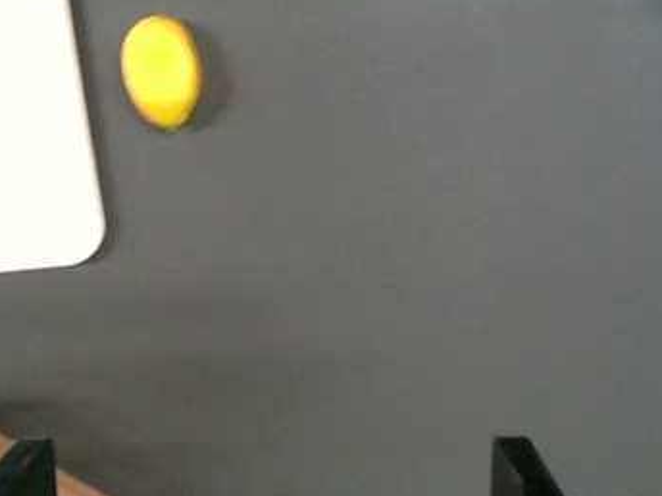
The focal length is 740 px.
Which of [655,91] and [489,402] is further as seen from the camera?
[489,402]

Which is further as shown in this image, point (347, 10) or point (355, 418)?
point (355, 418)

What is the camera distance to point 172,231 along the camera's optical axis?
0.621 metres

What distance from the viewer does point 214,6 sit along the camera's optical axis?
1.885 ft

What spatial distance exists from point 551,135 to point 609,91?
57 millimetres

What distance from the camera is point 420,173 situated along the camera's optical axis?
607 millimetres

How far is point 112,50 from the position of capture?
0.584 meters

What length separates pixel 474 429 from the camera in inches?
26.12

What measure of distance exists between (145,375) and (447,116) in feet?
1.121

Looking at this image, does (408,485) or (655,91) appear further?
(408,485)

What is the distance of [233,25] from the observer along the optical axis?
578 millimetres

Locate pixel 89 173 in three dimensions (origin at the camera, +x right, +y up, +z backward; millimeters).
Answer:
(-200, 62, -606)

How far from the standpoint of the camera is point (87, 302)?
63.8 cm

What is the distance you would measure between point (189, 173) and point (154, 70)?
0.095m

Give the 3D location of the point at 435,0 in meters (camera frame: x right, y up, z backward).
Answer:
(0.082, 0.194, -0.572)

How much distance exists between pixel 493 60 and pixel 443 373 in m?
0.268

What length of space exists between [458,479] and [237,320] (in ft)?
0.800

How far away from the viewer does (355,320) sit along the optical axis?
2.096 feet

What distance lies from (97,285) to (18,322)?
0.080 metres

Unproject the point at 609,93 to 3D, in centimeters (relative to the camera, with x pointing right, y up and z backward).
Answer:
(22.2, 12.4, -58.9)

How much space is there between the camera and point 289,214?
0.616 m
